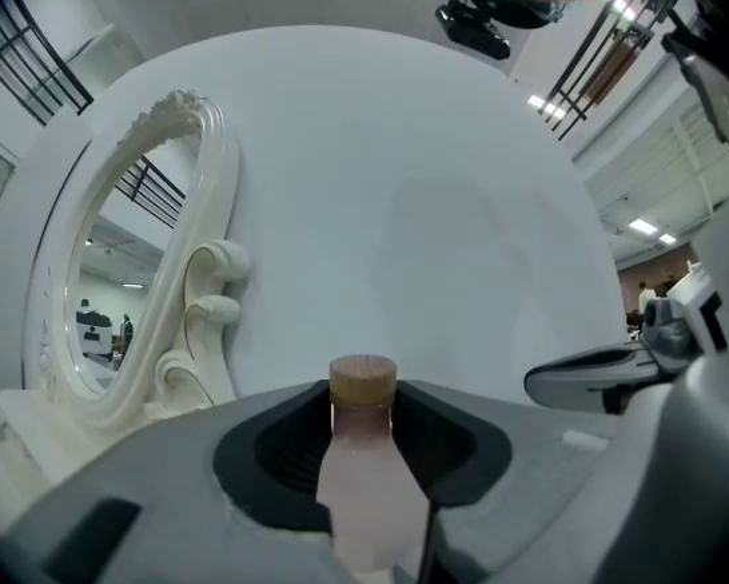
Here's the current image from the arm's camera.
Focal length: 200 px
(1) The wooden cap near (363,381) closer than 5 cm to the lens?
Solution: no
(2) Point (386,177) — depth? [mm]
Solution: 277 mm
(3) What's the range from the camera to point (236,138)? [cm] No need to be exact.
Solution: 28 cm
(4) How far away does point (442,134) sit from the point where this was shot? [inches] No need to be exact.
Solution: 12 in
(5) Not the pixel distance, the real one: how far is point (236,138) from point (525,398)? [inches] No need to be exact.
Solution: 25 in
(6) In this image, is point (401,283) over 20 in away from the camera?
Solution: no
